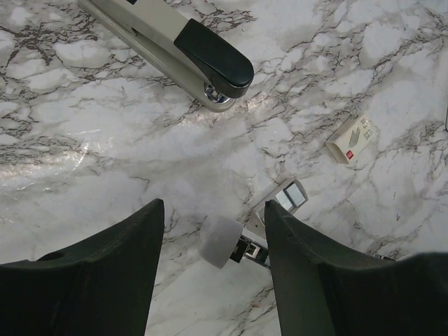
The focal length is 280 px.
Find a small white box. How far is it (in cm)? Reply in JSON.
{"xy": [353, 136], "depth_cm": 30.3}
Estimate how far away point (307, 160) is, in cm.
30.2
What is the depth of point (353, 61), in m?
0.320
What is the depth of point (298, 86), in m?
0.295
